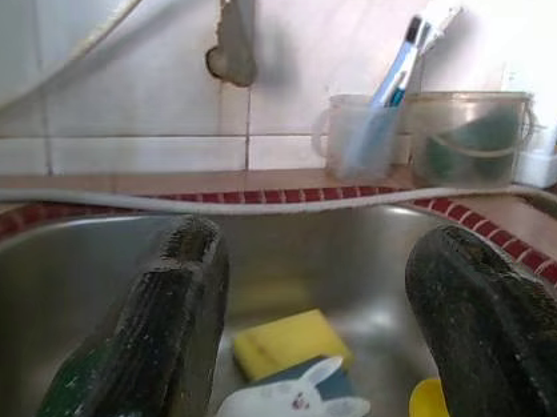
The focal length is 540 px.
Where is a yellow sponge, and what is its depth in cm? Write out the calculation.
Position in the image: (284, 344)
Edges: (233, 353), (340, 337)
Size in pixels = sqrt((340 - 233)^2 + (353 - 337)^2) = 108 px
Actual size: about 9.9 cm
Depth = focal length * actual size / size in pixels = 540 * 9.9 / 108 = 49.5 cm
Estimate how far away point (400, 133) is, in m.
0.53
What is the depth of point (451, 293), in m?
0.09
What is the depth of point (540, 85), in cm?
53.3
